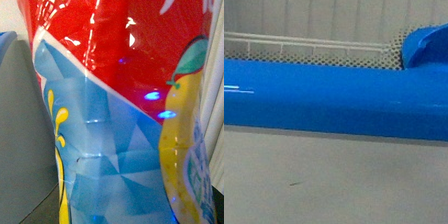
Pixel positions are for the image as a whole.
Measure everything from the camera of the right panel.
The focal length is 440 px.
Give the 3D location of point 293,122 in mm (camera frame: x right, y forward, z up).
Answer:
(-21, 222, -5)

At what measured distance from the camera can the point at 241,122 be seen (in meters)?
0.220

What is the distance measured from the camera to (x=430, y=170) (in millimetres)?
248

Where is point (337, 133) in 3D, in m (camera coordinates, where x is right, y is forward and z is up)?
(0.000, 0.229, -0.011)

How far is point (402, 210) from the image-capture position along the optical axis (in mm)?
263

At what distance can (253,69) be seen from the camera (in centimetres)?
22.0

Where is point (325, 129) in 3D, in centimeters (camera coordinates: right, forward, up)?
(-0.6, 22.5, -0.8)

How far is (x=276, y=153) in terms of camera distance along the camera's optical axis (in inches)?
9.26

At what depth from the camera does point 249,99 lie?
0.697 feet

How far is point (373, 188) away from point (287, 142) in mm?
57

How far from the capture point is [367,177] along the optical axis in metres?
0.248

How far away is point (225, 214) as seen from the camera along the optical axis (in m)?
0.259

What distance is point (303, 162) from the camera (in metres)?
0.240
